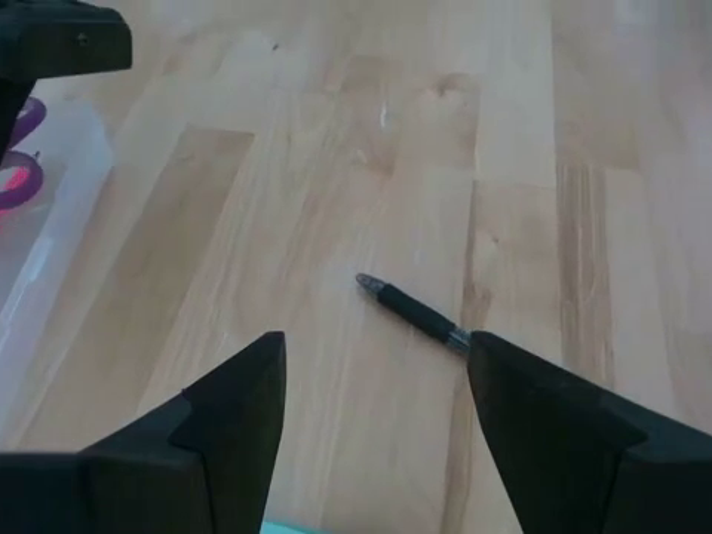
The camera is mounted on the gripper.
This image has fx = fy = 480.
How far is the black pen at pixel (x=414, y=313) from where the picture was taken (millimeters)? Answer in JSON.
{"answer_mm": 228}
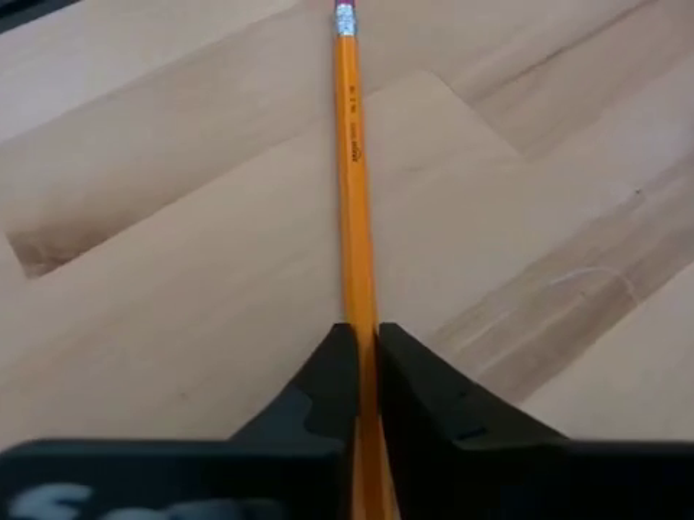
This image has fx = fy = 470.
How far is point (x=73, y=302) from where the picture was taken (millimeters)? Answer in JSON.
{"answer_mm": 107}
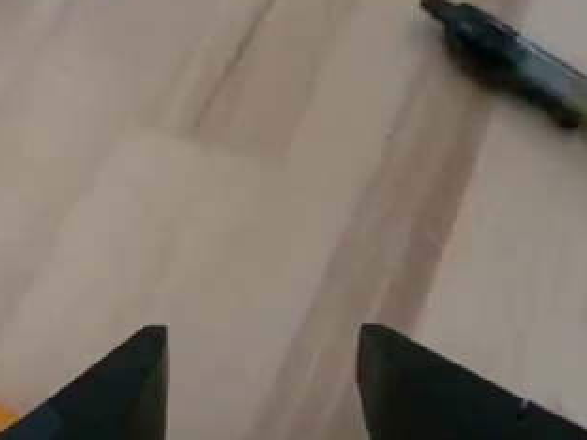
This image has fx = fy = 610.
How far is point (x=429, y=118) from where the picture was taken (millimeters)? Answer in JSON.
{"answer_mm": 170}
